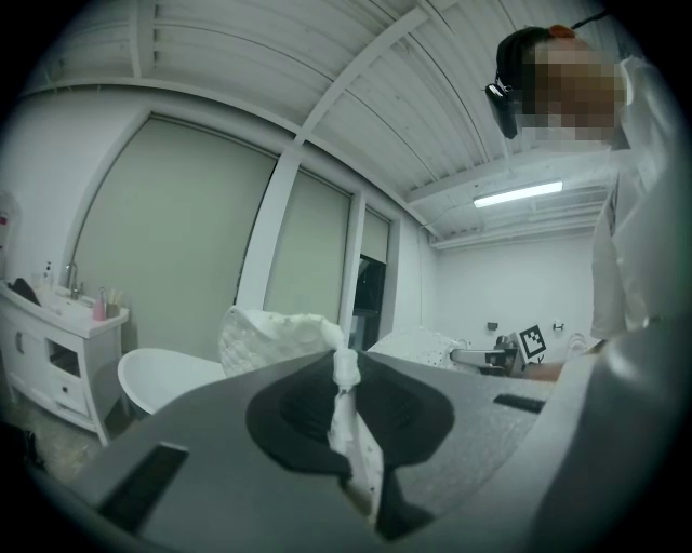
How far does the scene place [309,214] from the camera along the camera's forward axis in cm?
165.4

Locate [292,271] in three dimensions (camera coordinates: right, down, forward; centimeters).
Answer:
(-49.2, -1.8, 151.1)

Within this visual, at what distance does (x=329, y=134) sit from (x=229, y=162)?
102.5 cm

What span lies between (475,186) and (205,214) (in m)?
3.03

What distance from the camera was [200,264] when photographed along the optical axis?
1.02 meters

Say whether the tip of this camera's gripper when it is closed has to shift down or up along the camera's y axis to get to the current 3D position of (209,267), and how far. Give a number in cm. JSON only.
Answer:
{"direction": "up", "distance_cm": 10.2}

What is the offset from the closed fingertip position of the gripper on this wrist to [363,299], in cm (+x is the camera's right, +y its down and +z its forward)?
(27.8, 32.7, 221.0)

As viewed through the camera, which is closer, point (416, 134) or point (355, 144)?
point (416, 134)

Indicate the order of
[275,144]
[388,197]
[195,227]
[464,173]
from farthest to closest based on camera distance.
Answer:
1. [388,197]
2. [464,173]
3. [275,144]
4. [195,227]

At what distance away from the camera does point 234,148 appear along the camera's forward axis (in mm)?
1147

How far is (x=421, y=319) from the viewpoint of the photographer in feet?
8.51

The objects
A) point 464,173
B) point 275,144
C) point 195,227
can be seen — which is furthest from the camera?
point 464,173

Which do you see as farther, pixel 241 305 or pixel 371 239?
pixel 371 239

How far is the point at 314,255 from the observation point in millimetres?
1669

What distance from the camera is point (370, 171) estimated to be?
1.73 meters

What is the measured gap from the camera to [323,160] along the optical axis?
5.123 feet

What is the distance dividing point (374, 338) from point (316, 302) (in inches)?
46.82

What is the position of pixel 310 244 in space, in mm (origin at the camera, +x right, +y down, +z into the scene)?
(-344, -301, 1650)

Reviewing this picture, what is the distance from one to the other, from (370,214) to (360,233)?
588 millimetres

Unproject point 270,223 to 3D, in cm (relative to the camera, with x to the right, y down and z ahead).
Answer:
(-61.4, -42.5, 126.6)

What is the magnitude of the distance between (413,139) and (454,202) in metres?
1.28

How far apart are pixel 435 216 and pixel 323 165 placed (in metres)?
2.09

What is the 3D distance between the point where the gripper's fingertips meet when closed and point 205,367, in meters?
1.33

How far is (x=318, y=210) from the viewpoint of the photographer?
1723 millimetres

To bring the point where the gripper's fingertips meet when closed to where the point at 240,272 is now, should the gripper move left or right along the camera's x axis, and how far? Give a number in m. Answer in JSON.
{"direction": "left", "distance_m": 0.870}

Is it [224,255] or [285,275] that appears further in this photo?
[285,275]

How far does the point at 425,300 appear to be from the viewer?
2.71 m
